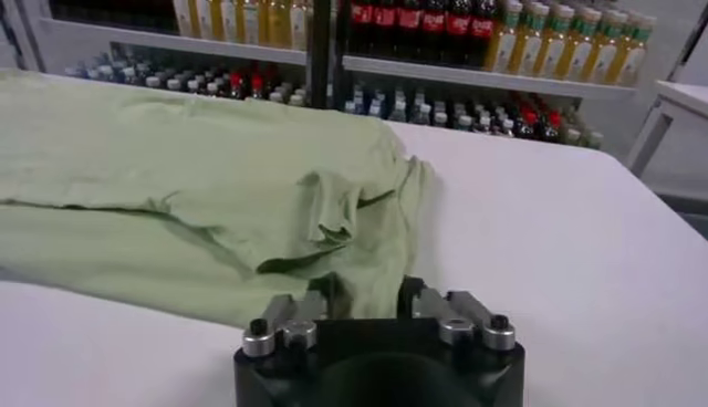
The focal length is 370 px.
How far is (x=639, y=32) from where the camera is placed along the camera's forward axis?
98.4 centimetres

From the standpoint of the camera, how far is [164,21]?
1.098m

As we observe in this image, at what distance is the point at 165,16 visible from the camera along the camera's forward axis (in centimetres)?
108.9
